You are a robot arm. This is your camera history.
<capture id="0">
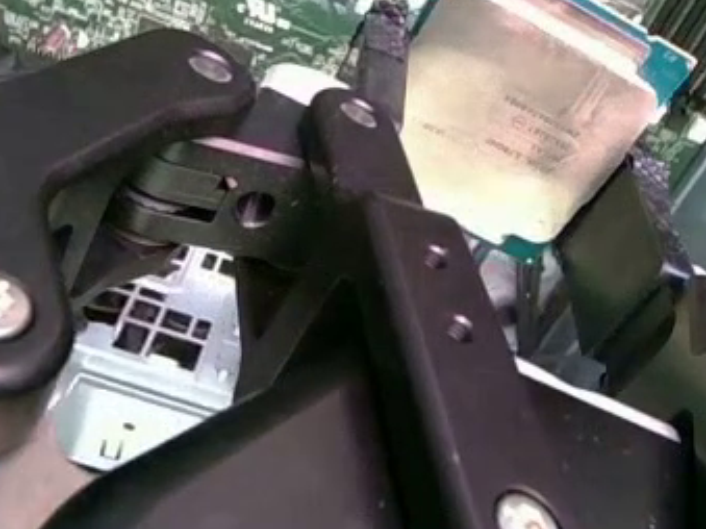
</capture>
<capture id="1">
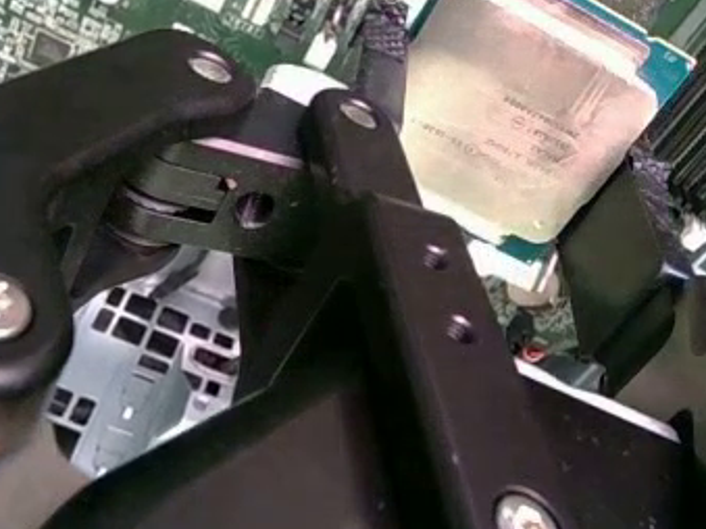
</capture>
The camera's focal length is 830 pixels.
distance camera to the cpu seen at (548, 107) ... 13.6 centimetres
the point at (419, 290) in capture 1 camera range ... 8.0 centimetres
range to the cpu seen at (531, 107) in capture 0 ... 13.6 centimetres
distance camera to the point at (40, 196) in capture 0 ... 7.5 centimetres
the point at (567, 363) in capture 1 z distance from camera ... 33.0 centimetres
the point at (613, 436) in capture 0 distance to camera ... 8.8 centimetres
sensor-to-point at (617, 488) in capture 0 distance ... 8.1 centimetres
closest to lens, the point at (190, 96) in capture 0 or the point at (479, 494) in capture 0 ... The point at (479, 494) in capture 0
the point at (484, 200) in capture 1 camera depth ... 15.0 centimetres
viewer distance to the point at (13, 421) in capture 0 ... 6.4 centimetres
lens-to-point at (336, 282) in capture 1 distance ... 9.0 centimetres
